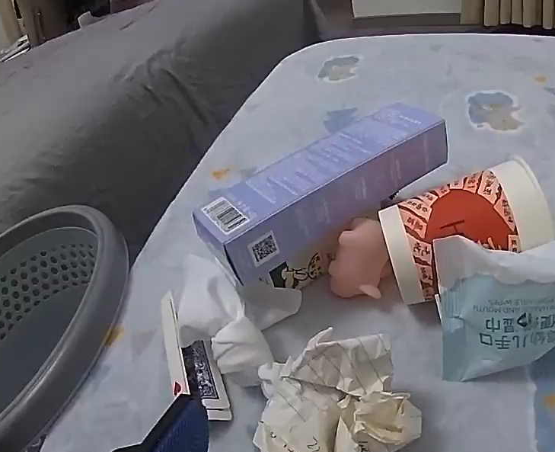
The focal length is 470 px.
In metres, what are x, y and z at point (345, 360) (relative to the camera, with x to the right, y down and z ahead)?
(0.027, 0.054, 0.183)

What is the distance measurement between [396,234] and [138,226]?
1.862 ft

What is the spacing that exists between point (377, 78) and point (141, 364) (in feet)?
1.27

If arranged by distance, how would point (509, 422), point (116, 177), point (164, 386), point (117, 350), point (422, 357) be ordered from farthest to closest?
point (116, 177)
point (117, 350)
point (164, 386)
point (422, 357)
point (509, 422)

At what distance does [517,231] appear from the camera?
200mm

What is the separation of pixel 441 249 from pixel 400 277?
38 millimetres

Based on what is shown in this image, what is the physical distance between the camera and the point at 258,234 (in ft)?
0.75

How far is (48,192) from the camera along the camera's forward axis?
57.5 cm

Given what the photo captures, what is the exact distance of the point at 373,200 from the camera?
0.26 metres

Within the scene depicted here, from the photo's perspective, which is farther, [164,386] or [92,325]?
[92,325]

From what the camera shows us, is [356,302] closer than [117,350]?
Yes

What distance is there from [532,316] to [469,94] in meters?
0.32

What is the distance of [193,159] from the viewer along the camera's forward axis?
84.6 centimetres

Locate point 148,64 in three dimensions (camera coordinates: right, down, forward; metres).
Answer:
(-0.236, -0.281, 0.770)

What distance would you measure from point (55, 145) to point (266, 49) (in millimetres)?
623

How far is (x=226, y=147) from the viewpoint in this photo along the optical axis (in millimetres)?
451

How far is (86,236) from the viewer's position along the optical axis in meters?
0.41

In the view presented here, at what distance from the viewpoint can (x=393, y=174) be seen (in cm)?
26.0

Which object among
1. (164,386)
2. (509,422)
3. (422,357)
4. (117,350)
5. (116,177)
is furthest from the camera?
(116,177)

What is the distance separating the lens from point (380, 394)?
0.17 m

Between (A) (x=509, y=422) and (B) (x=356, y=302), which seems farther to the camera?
(B) (x=356, y=302)

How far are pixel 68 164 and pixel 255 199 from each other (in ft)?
1.54

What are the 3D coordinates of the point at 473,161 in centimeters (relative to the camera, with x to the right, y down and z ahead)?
(14.9, -5.2, 33.8)
